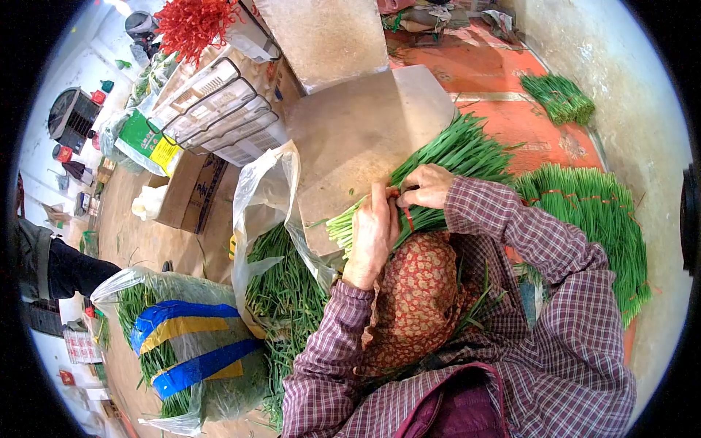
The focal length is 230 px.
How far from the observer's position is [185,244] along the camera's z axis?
1.034 m

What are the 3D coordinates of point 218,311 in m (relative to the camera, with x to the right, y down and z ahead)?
(-0.448, 0.295, 0.587)

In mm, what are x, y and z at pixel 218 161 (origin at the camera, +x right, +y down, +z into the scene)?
(-755, -320, 1032)

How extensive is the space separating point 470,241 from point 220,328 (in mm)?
740

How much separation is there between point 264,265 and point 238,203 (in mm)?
312

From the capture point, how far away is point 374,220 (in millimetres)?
299

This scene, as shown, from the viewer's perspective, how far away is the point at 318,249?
0.445 m

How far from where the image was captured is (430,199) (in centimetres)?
28.1

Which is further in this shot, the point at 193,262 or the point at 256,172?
the point at 193,262

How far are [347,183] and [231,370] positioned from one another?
0.611m

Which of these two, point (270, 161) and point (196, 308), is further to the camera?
point (196, 308)

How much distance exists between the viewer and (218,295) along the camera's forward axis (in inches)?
25.78

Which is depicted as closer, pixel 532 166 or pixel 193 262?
pixel 532 166

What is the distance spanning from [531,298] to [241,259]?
1.019 meters

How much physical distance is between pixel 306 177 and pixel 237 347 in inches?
22.27

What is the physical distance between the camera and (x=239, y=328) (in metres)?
0.634

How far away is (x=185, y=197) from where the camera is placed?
865 mm

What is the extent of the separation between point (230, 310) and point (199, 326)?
18.0 centimetres

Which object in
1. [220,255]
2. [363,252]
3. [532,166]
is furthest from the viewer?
[220,255]

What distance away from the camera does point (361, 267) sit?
315 millimetres

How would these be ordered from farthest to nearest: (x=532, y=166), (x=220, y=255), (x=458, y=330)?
(x=220, y=255) > (x=532, y=166) > (x=458, y=330)

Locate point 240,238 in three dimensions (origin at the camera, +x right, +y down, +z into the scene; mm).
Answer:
(-301, 47, 526)

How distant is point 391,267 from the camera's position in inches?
14.16
